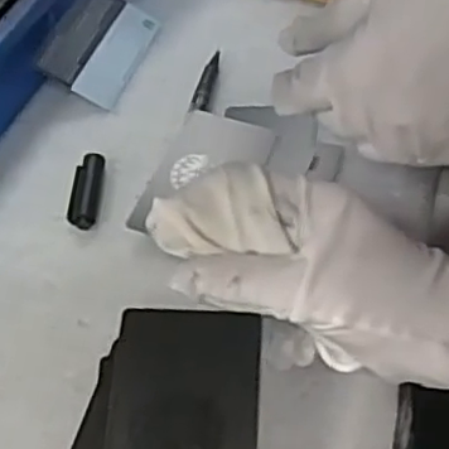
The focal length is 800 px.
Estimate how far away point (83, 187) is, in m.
0.433
